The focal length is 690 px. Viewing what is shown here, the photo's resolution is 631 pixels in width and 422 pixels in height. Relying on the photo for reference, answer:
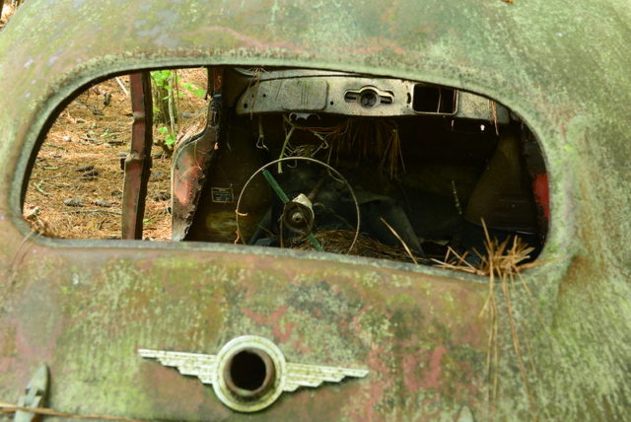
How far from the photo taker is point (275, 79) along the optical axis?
3.18 m

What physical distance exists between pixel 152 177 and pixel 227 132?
306cm

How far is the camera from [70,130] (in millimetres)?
7215

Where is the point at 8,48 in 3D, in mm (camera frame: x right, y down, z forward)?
(-929, -491, 2074)

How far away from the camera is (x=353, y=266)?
1.68m

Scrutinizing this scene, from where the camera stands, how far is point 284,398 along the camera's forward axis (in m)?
1.55

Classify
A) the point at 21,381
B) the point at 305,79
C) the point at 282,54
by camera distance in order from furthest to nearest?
the point at 305,79 > the point at 282,54 > the point at 21,381

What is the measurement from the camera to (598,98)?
74.9 inches

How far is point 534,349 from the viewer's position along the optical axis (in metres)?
1.59

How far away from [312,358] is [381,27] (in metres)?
0.95

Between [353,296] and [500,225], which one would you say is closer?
[353,296]

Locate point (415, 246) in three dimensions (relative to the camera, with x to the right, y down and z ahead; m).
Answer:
(0.48, 0.17, 3.31)

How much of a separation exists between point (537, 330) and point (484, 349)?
14cm

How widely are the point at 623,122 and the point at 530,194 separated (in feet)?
3.60

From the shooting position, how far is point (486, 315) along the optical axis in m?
1.63

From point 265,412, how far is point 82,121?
261 inches

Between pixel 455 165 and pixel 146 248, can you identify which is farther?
pixel 455 165

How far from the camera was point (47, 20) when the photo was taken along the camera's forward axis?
6.87 feet

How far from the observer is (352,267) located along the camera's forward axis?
5.50ft

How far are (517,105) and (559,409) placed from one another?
0.79 m

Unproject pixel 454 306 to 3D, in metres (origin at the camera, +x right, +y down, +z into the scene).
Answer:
(0.33, 0.23, 1.63)

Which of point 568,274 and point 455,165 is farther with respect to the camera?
point 455,165

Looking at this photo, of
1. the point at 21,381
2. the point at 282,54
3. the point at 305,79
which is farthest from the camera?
the point at 305,79
